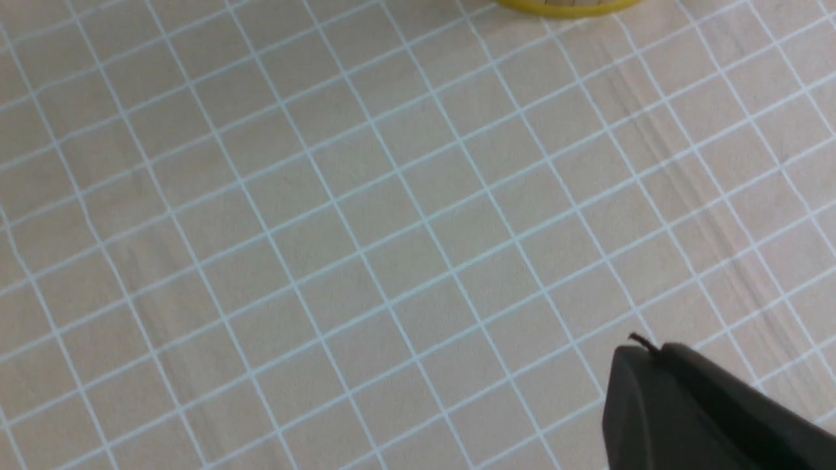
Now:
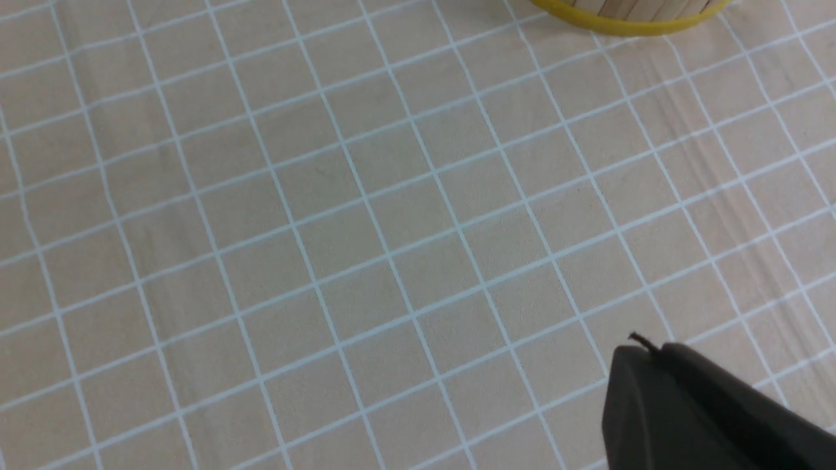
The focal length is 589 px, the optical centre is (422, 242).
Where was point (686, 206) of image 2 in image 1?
[640, 179]
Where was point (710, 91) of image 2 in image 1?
[658, 64]
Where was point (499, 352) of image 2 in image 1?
[471, 329]
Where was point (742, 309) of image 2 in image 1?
[697, 269]
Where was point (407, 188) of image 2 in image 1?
[373, 186]
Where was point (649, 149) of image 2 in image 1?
[603, 127]
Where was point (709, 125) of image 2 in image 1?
[661, 98]
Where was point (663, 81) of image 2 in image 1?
[614, 60]
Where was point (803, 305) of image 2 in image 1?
[755, 260]
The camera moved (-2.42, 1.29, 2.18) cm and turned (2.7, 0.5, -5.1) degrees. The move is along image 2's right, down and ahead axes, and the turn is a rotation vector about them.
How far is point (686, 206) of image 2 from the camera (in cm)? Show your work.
Match in image 1: (640, 179)
Lens distortion: small
With the camera's turn undone = (640, 179) rotated by (-2.7, -0.5, 5.1) degrees = (637, 226)
Shift in x = 637 - 686 = -49 px
Pixels from centre = 637 - 422 = 215 px
Depth = (focal length × move right - pixels from centre × move ahead) / shift = (589 × (-2.42) - 215 × 2.18) / (-49) = (-1425.38 - 468.7) / (-49) = -1894.08 / (-49) = 38.7 cm
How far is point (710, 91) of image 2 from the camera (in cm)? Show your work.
Match in image 1: (658, 64)
Lens distortion: small
With the camera's turn undone = (658, 64) rotated by (-2.7, -0.5, 5.1) degrees = (663, 115)
Shift in x = 663 - 710 = -47 px
Pixels from centre = 663 - 422 = 241 px
Depth = (focal length × move right - pixels from centre × move ahead) / shift = (589 × (-2.42) - 241 × 2.18) / (-47) = (-1425.38 - 525.38) / (-47) = -1950.76 / (-47) = 41.5 cm
